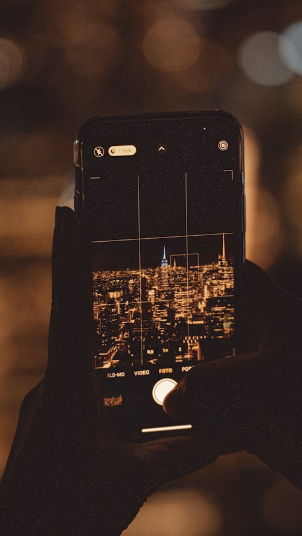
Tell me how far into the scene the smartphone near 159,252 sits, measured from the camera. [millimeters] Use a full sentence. The camera sees the smartphone near 159,252 at a depth of 340 millimeters.
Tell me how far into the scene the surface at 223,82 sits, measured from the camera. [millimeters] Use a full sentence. The camera sees the surface at 223,82 at a depth of 387 millimeters.
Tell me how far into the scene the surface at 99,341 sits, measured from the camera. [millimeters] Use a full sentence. The camera sees the surface at 99,341 at a depth of 341 millimeters.
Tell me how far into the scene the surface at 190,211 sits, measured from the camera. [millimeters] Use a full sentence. The camera sees the surface at 190,211 at a depth of 340 millimeters.
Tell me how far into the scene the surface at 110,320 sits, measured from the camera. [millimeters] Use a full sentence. The camera sees the surface at 110,320 at a depth of 340 millimeters.
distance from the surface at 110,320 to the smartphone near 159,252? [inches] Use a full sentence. A straight line from the surface at 110,320 to the smartphone near 159,252 would be 1.5 inches long.
